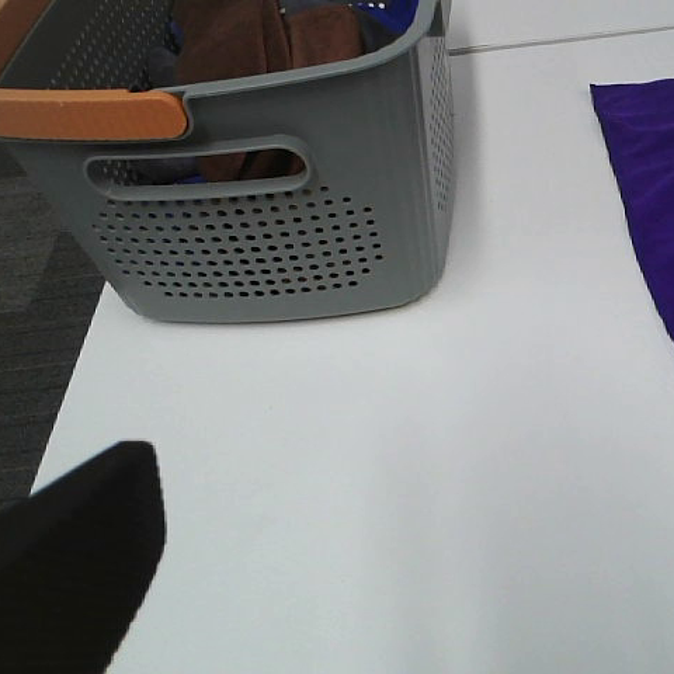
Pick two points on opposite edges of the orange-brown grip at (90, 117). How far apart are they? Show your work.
Real size ≈ 2.5 cm
Opposite edges: (90, 90), (90, 141)
Size in the image = 141 - 90 = 51 px
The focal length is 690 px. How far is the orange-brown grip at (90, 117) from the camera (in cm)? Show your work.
Depth = focal length × real size / size in the image = 690 × 2.5 / 51 = 33.8 cm
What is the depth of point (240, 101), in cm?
33.3
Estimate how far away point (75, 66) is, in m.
0.48
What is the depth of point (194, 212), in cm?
39.3
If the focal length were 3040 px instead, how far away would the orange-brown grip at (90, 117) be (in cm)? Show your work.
Depth = focal length × real size / size in the image = 3040 × 2.5 / 51 = 149.0 cm
